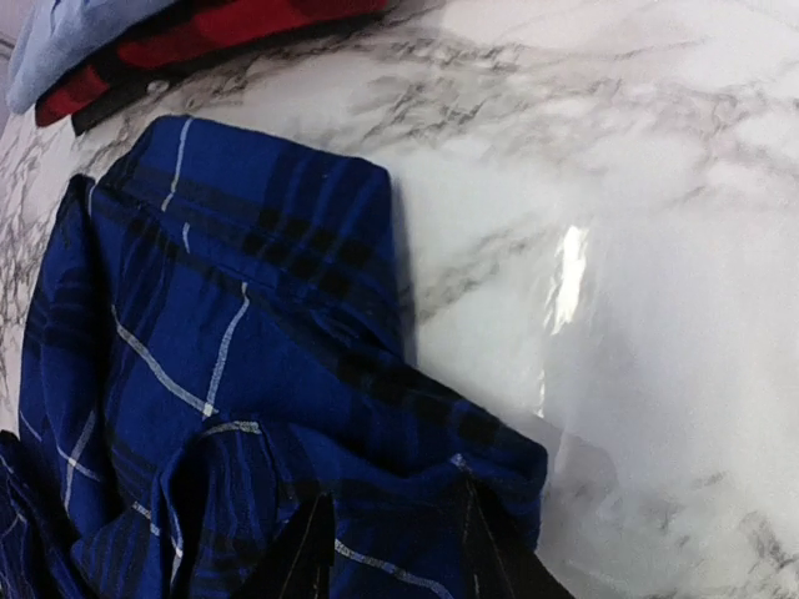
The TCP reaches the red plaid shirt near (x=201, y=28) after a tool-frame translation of 0.065 m left, 0.119 m up and 0.086 m forward.
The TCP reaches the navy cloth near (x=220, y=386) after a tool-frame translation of 0.054 m left, 0.007 m up and 0.039 m forward.
